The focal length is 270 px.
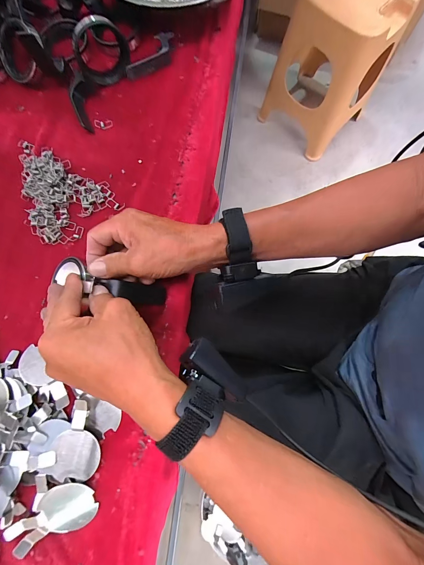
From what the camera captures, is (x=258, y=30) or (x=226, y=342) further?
(x=258, y=30)

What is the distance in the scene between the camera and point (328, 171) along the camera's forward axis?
1.106 meters

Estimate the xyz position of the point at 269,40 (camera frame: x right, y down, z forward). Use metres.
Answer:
(0.218, -0.921, 1.020)

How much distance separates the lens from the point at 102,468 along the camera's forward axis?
11.66 inches

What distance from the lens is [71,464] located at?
11.39 inches

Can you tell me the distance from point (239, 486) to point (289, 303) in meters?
0.250

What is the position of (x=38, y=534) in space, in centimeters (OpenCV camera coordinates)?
(-18.0, 26.1, 27.8)

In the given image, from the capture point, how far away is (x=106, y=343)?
21.2 cm

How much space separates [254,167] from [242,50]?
0.390m

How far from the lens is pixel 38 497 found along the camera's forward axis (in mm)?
285

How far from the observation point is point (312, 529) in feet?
0.614

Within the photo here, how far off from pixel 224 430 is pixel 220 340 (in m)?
0.186

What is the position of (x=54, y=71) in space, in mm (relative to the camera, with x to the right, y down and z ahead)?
(-213, -286, 364)

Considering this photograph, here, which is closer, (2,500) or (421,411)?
(421,411)

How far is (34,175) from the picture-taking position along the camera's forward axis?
1.171 ft

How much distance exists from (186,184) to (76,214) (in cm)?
15.2

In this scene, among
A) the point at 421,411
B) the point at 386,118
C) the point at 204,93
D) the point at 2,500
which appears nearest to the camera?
the point at 421,411

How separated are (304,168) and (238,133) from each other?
0.304m

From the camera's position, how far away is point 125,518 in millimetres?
284

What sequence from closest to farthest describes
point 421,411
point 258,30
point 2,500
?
point 421,411, point 2,500, point 258,30

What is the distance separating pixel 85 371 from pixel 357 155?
51.56 inches

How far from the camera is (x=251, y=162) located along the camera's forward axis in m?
1.069

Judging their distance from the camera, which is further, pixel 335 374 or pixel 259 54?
pixel 259 54
